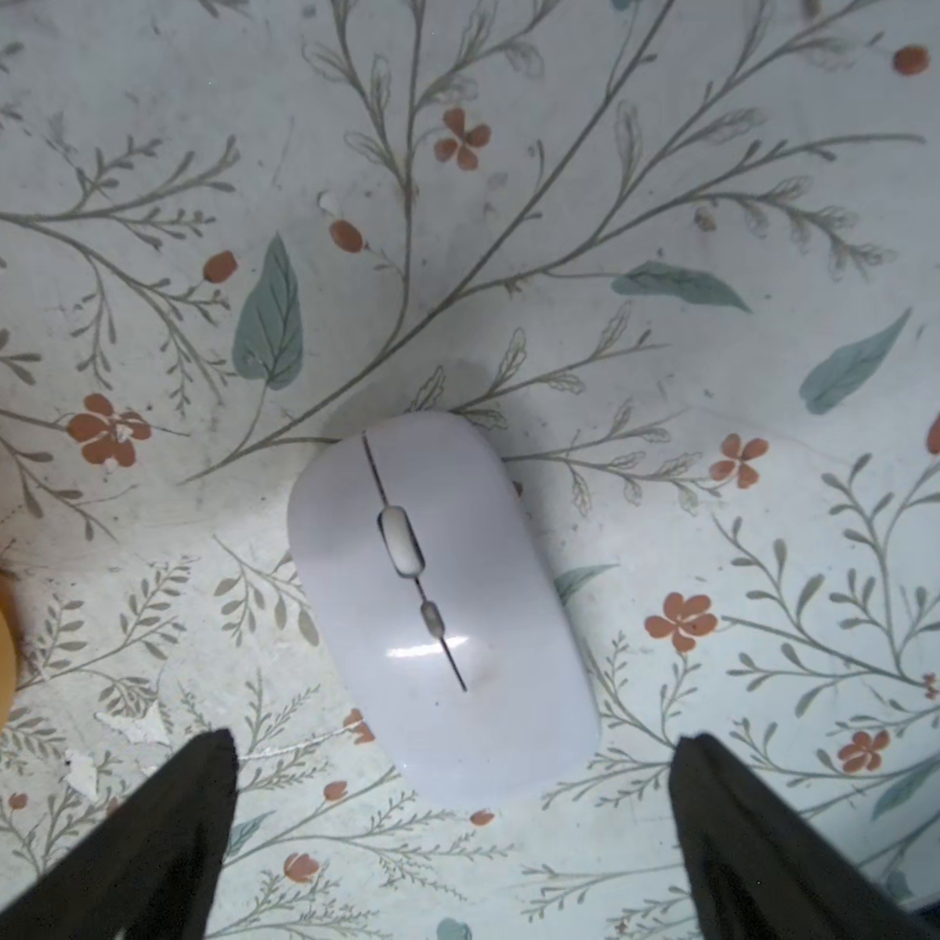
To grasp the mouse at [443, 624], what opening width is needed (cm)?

Around 5.8 cm.

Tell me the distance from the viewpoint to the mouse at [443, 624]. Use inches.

Around 5.1 in.

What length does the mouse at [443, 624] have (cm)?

Around 10.8 cm.

